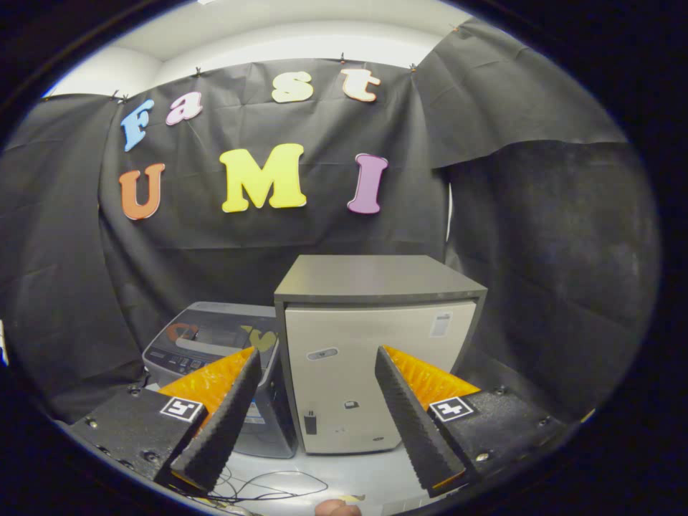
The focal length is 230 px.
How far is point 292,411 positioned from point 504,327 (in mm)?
752

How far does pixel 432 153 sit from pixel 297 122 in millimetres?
588

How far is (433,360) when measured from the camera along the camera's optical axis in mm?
425

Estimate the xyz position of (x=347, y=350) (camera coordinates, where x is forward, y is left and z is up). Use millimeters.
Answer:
(397, -11, -197)

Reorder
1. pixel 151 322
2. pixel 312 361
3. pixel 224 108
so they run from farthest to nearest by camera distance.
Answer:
pixel 151 322, pixel 224 108, pixel 312 361

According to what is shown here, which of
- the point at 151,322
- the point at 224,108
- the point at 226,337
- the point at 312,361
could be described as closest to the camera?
the point at 312,361

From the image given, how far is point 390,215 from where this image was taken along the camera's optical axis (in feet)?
3.12

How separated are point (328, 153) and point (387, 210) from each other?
0.36 meters

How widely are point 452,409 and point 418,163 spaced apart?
1.00m

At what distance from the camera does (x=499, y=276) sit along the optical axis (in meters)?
0.67

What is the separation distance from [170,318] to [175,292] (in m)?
0.20

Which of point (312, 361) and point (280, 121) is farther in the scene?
point (280, 121)

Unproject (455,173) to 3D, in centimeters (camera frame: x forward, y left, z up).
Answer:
(79.7, -46.0, 39.2)

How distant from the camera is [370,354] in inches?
15.87

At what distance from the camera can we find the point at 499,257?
2.175 feet

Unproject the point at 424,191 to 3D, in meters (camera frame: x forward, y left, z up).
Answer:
(0.891, -0.343, 0.316)

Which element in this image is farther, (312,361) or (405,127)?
(405,127)

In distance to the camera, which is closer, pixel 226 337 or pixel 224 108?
pixel 226 337

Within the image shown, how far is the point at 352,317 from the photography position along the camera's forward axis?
377 mm

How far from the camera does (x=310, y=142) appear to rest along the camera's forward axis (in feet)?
2.72

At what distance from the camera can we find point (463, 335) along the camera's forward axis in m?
0.42

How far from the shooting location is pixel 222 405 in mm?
70

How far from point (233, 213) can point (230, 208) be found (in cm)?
2.7
